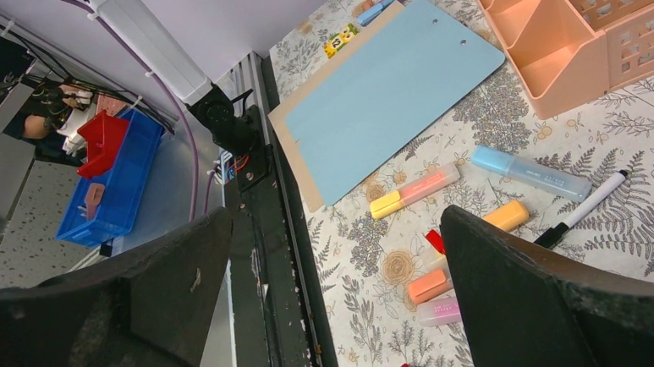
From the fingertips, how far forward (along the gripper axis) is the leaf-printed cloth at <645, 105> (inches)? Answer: 7.5 inches
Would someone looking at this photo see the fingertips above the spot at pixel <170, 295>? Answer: Yes
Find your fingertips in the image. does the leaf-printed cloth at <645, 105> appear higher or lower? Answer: Higher
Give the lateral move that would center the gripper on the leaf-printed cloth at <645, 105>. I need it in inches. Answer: Right 11.7 inches
